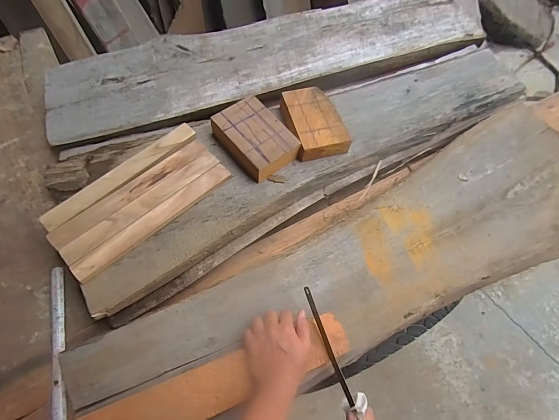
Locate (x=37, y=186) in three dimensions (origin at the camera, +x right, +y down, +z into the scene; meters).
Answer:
(-0.482, -0.044, 0.638)

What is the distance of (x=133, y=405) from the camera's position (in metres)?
0.43

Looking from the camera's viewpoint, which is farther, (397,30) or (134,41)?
(134,41)

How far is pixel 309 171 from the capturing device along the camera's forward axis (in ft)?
2.13

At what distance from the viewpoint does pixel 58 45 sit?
0.95m

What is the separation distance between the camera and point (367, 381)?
1086mm

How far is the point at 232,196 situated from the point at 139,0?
42.11 inches

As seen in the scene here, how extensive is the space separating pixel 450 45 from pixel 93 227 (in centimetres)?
98.1

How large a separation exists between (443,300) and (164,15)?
137.9 centimetres

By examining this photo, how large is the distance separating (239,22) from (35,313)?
1.16 m

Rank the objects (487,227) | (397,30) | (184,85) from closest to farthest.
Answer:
(487,227) < (184,85) < (397,30)

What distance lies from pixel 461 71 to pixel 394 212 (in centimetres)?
46.2

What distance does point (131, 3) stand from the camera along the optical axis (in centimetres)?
121.2

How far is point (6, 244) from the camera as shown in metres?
0.58

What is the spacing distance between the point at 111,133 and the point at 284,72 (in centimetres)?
41.2

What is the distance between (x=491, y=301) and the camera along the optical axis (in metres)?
1.22

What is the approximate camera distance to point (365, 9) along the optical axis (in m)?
0.91

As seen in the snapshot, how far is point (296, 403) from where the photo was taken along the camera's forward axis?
1.07 metres

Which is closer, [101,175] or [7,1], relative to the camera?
[101,175]

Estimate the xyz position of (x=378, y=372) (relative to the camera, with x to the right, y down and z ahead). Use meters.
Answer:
(0.356, 0.590, 1.094)

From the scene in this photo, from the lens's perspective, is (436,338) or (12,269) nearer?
(12,269)

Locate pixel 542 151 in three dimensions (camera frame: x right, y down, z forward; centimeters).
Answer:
(60.0, -12.9, 73.5)

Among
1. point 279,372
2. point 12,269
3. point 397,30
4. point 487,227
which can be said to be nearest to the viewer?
point 279,372
